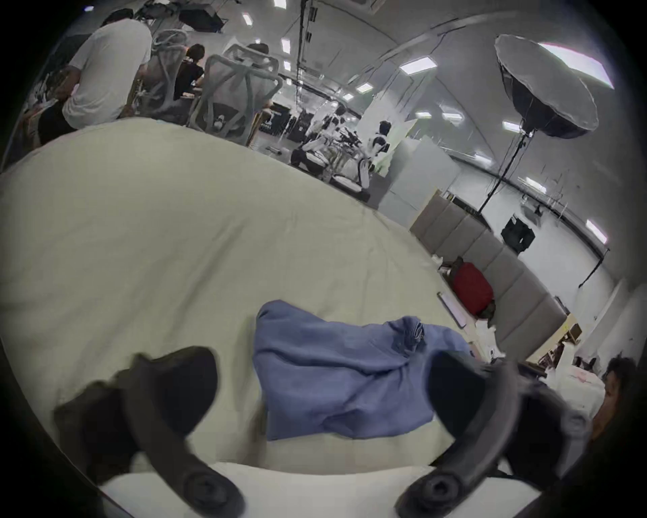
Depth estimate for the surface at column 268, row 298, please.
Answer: From where the picture was taken, the surface at column 268, row 298 is about 0.232m away.
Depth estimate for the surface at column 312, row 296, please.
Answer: From where the picture was taken, the surface at column 312, row 296 is about 0.277m away.
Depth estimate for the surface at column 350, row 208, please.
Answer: From where the picture was taken, the surface at column 350, row 208 is about 0.823m away.
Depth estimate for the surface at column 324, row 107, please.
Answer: From where the picture was taken, the surface at column 324, row 107 is about 5.241m away.
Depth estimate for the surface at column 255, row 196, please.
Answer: From where the picture was taken, the surface at column 255, row 196 is about 0.433m away.
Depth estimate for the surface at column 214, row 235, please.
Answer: From where the picture was taken, the surface at column 214, row 235 is about 0.262m away.
